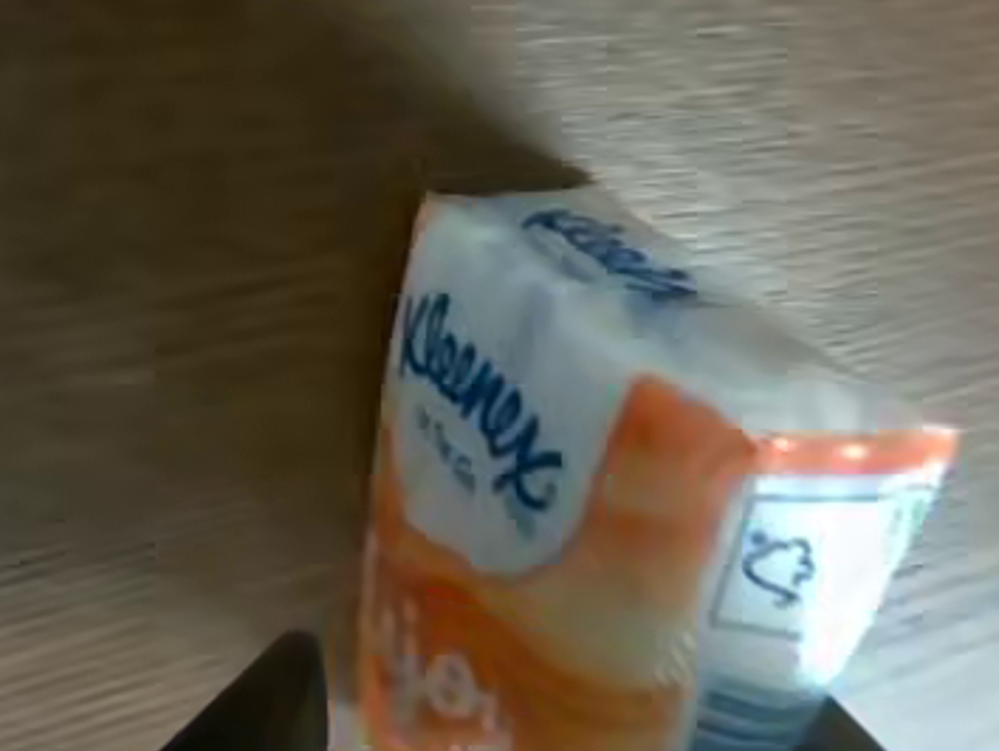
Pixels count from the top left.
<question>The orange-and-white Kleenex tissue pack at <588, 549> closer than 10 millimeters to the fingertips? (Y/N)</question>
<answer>N</answer>
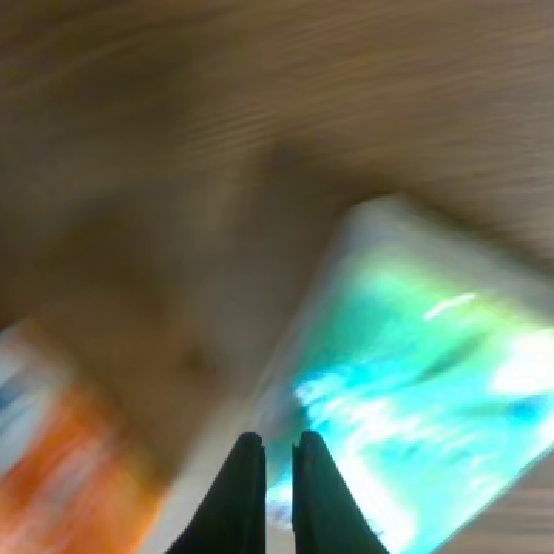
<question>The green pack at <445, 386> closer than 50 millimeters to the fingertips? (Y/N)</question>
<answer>Y</answer>
